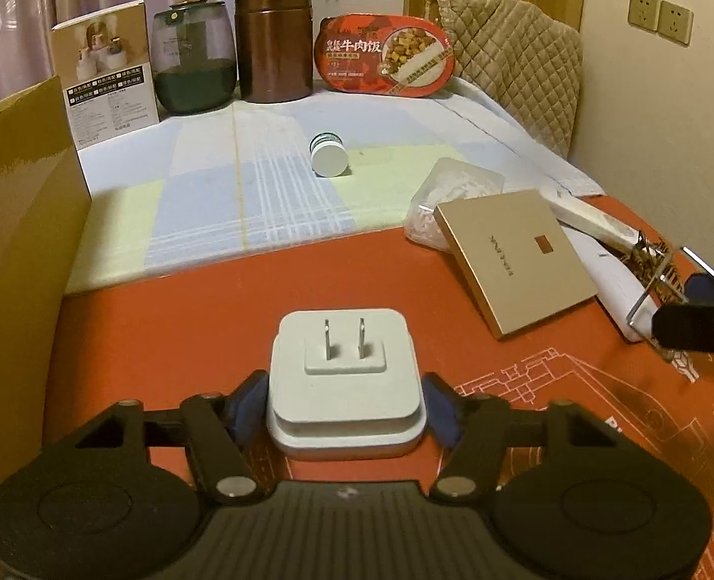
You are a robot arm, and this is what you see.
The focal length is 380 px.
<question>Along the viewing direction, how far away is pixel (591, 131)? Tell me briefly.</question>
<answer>In camera coordinates, pixel (591, 131) has a depth of 75.0 centimetres.</answer>
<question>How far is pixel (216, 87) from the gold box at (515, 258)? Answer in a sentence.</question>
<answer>From pixel (216, 87) to the gold box at (515, 258) it is 45.8 centimetres.</answer>
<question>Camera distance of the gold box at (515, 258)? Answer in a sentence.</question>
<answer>The scene depth at the gold box at (515, 258) is 20.7 centimetres.</answer>
